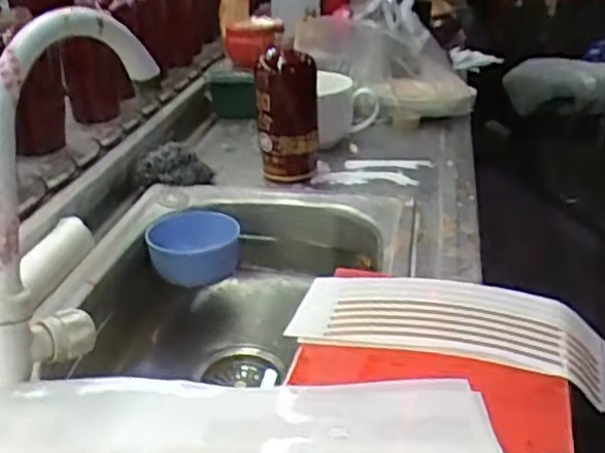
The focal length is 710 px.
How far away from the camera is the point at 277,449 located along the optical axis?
1.604 feet

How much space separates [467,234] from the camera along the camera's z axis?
81.7 centimetres

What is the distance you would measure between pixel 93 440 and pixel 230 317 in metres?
0.368

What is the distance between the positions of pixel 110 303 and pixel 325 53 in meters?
0.716

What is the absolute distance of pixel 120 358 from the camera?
81.9 cm

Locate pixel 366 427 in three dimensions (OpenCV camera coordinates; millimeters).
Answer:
(46, 145, 512)

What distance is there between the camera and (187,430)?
1.698 feet

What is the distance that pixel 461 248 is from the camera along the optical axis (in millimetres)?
788

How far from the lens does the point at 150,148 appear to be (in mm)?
966

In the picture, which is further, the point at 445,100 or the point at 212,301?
the point at 445,100

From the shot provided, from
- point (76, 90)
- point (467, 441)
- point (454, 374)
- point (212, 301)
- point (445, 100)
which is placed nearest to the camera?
point (467, 441)

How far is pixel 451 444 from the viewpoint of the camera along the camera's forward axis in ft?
1.634

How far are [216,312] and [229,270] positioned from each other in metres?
0.056

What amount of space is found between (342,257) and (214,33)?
67.4 cm

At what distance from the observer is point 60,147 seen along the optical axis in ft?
3.277

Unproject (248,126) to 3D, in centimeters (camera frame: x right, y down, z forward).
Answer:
(-8.5, -15.8, 111.7)

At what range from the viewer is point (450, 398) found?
54.2 cm

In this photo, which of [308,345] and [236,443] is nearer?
[236,443]

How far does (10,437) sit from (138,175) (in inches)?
20.00

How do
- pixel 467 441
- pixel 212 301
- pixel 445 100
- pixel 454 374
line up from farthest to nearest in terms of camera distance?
pixel 445 100 → pixel 212 301 → pixel 454 374 → pixel 467 441

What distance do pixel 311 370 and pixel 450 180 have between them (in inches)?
20.18

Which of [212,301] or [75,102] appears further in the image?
[75,102]

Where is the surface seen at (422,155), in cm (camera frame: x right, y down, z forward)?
(17.5, -10.3, 104.2)
